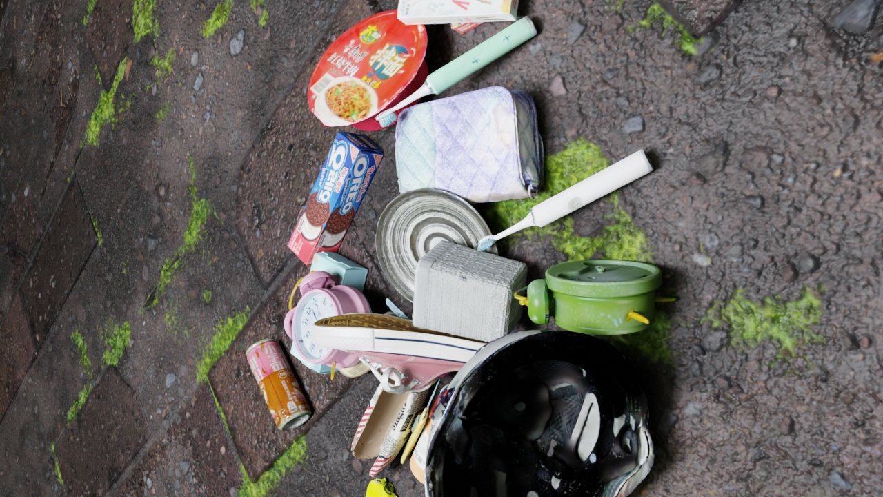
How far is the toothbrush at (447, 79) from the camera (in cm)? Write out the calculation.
Edges: (376, 120), (533, 23)
Physical size parallel to the image plane ≈ 22.8 cm
Size in pixels = √((533 − 376)² + (120 − 23)²) = 185 px
Focal length ≈ 630 px
Depth = focal length × physical size / size in pixels = 630 × 22.8 / 185 = 77.6 cm
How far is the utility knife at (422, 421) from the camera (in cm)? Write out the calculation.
Edges: (440, 381), (400, 462)
Physical size parallel to the image plane ≈ 11.6 cm
Size in pixels = √((440 − 400)² + (462 − 381)²) = 90 px
Depth = focal length × physical size / size in pixels = 630 × 11.6 / 90 = 81.2 cm
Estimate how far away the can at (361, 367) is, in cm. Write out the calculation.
Edges: (393, 313), (341, 374)
Physical size parallel to the image plane ≈ 11.5 cm
Size in pixels = √((393 − 341)² + (374 − 313)²) = 80 px
Depth = focal length × physical size / size in pixels = 630 × 11.5 / 80 = 90.6 cm
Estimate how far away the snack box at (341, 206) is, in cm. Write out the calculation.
Edges: (365, 135), (304, 264)
Physical size parallel to the image plane ≈ 21.8 cm
Size in pixels = √((365 − 304)² + (264 − 135)²) = 143 px
Depth = focal length × physical size / size in pixels = 630 × 21.8 / 143 = 96.0 cm
